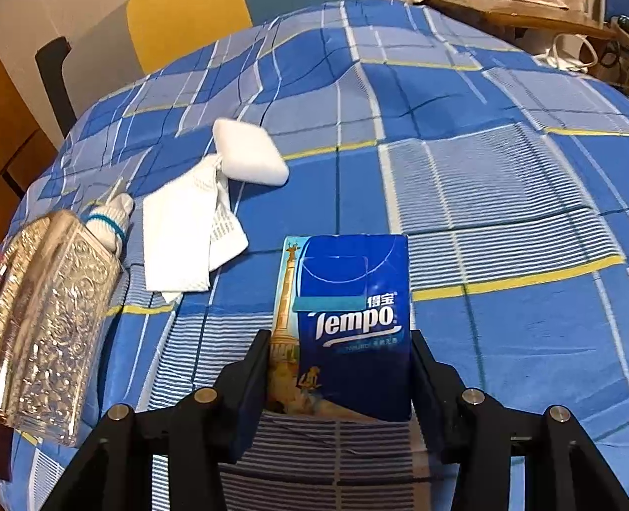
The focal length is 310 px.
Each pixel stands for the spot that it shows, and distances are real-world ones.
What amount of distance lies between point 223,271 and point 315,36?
394mm

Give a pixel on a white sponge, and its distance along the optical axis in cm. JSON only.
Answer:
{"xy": [251, 153], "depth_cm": 24.9}

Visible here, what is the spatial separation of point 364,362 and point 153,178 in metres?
0.364

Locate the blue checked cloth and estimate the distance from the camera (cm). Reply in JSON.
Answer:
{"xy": [515, 185], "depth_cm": 19.6}

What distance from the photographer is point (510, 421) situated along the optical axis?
0.062 metres

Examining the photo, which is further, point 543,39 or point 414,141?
point 543,39

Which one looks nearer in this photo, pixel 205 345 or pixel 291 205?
pixel 205 345

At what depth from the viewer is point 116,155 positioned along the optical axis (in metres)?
0.500

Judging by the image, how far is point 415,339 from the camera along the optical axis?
0.104 m

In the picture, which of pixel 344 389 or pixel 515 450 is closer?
pixel 515 450

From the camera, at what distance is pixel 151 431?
0.067m

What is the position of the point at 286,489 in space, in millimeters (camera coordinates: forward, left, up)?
(125, 17, -120)

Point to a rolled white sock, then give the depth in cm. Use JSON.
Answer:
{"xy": [114, 218], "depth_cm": 26.7}

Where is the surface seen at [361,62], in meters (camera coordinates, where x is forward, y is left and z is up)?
(0.326, -0.054, 0.242)

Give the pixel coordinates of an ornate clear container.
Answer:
(36, 325)

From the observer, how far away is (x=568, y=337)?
12.6 centimetres

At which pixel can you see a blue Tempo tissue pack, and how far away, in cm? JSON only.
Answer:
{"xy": [351, 320], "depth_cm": 10.5}

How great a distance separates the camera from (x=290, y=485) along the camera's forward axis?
125mm

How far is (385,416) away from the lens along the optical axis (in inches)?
3.70

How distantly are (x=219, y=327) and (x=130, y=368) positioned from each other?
0.088 m

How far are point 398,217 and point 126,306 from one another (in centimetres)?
23.9

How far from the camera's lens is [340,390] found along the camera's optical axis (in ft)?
0.323
